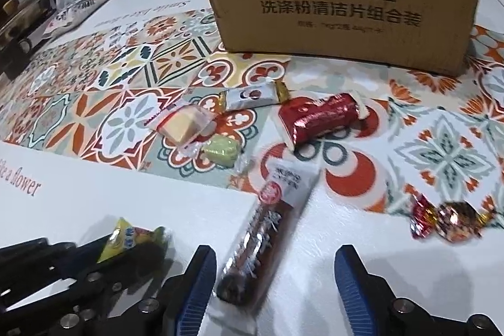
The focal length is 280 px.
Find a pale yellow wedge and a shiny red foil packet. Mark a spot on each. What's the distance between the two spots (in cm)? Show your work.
Pale yellow wedge: at (180, 126), depth ≈ 21.0 cm
Shiny red foil packet: at (319, 121), depth ≈ 18.3 cm
Difference across the image ≈ 10.4 cm
Depth difference = 21.0 - 18.3 = 2.7 cm
Total distance = √(difference across the image² + depth difference²) = √(10.4² + 2.7²) = 10.7 cm
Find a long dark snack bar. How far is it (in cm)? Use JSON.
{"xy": [267, 226], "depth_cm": 14.7}
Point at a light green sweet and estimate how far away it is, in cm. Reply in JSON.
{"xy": [221, 151], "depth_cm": 18.7}
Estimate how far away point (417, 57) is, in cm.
20.7
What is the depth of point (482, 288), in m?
0.121
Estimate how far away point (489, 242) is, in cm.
13.3
